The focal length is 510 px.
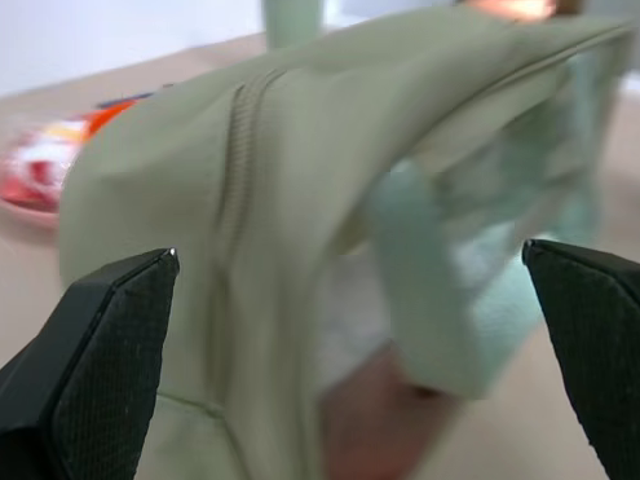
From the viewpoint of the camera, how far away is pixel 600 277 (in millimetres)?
80

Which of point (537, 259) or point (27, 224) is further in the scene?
point (27, 224)

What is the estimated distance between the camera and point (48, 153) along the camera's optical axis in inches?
13.26

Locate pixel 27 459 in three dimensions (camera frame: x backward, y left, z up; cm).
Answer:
(-5.6, 3.3, -2.5)

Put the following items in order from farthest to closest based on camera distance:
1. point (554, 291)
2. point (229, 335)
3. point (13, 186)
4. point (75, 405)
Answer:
point (13, 186)
point (229, 335)
point (554, 291)
point (75, 405)

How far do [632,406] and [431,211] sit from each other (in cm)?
6.4

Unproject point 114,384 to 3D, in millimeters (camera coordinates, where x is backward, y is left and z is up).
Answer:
(-71, 29, -20)

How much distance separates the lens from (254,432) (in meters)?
0.14

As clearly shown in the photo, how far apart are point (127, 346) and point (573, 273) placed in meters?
0.07

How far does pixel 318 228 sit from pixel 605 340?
55mm

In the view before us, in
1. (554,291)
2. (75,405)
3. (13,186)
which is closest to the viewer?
(75,405)

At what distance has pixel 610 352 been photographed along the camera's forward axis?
76mm

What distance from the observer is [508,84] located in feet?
0.46

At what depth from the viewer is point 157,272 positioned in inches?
3.70

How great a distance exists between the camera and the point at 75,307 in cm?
7.1

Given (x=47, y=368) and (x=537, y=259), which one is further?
(x=537, y=259)

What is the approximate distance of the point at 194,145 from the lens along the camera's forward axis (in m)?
0.12

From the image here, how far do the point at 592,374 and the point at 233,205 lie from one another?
79 mm

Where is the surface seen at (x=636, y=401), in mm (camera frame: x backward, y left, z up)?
(-71, -44, -22)

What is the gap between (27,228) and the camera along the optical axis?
362 mm

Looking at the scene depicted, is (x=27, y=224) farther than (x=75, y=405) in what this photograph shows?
Yes
